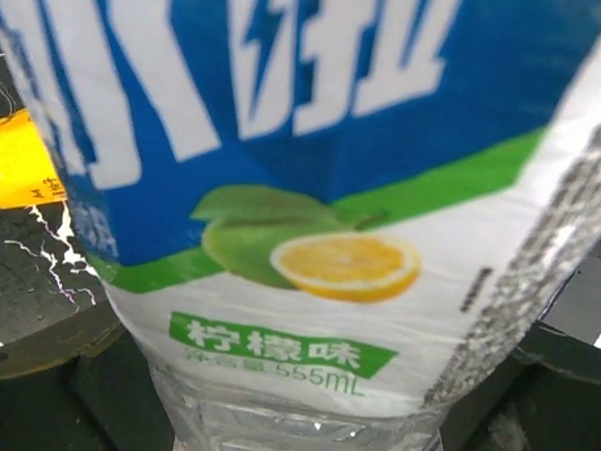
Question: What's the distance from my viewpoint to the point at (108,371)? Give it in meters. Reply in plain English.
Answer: The point at (108,371) has a depth from the camera of 0.084m.

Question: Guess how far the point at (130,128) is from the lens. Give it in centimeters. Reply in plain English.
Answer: The distance between the lens and the point at (130,128) is 5.2cm.

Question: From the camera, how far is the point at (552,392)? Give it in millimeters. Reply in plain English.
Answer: The point at (552,392) lies at roughly 66mm from the camera.

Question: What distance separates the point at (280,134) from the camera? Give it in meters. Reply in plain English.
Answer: The distance between the lens and the point at (280,134) is 0.051m.

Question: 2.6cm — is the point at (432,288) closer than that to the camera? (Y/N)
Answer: N

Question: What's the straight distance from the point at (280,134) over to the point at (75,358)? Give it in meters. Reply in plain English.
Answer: The real-world distance between the point at (280,134) and the point at (75,358) is approximately 0.051m.

